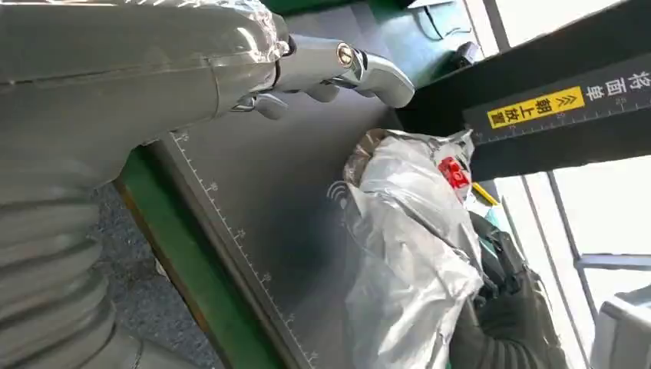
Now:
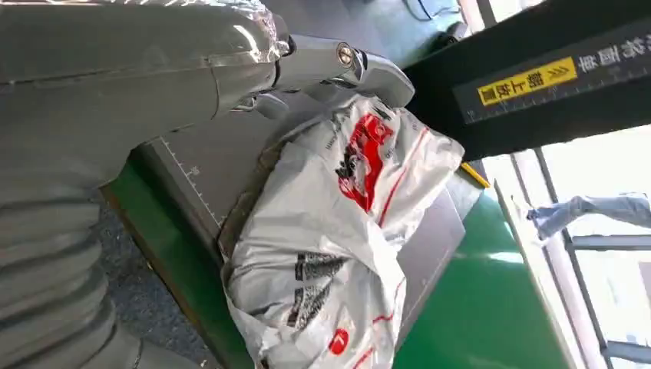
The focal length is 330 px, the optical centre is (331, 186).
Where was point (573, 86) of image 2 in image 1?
[581, 114]
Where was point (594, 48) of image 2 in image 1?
[602, 79]
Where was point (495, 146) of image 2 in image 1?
[505, 167]
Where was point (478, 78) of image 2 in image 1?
[488, 102]
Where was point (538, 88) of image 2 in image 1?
[546, 114]
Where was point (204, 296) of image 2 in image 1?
[218, 306]
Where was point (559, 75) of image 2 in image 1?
[567, 103]
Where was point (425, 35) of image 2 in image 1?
[436, 55]
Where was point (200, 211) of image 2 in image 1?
[218, 225]
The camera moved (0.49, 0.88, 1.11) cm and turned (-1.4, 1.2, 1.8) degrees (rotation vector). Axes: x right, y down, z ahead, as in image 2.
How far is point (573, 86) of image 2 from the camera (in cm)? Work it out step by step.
Match in image 1: (581, 114)
Lens distortion: small
Without the rotation = (581, 114) rotated by (1.4, -1.2, -1.8) degrees = (569, 99)
Shift in y = 99 - 86 = 13 px
Pixels from centre = 99 - 186 = -87 px
Depth = (focal length * move down - pixels from centre * move ahead) / shift = (330 * 0.88 - (-87) * 1.11) / 13 = (290.4 - (-96.57)) / 13 = 386.97 / 13 = 29.8 cm
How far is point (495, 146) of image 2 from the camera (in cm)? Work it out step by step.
Match in image 1: (505, 167)
Lens distortion: small
Without the rotation = (505, 167) rotated by (1.4, -1.2, -1.8) degrees = (496, 154)
Shift in y = 154 - 146 = 8 px, too small to triangulate
Depth ≈ 36.6 cm
